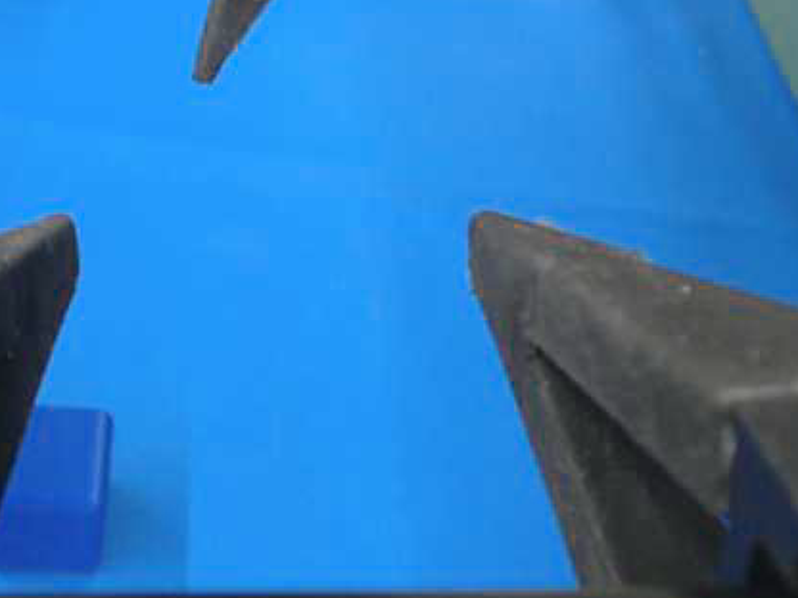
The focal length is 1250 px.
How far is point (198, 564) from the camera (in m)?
0.432
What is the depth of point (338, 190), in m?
0.602
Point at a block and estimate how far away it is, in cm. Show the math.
Location: (56, 489)
Edge pixels: (44, 571), (58, 407)
Span in pixels = √((58 - 44)² + (571 - 407)²) = 165 px
Physical span ≈ 5.5 cm
Depth = focal length · physical span / span in pixels = 1250 · 5.5 / 165 = 41.7 cm
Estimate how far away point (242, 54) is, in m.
0.671
